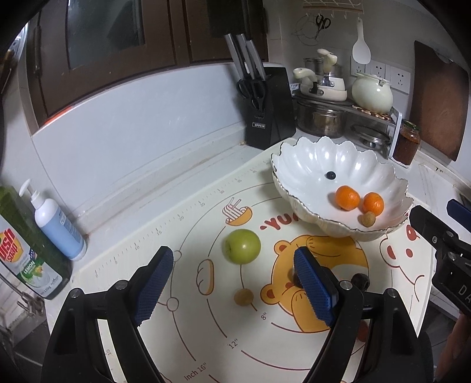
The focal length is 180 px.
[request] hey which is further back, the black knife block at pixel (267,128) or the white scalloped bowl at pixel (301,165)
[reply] the black knife block
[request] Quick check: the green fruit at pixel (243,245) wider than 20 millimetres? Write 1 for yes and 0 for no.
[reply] 1
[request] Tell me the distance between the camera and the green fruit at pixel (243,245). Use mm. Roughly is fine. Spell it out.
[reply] two hundred twenty-one millimetres
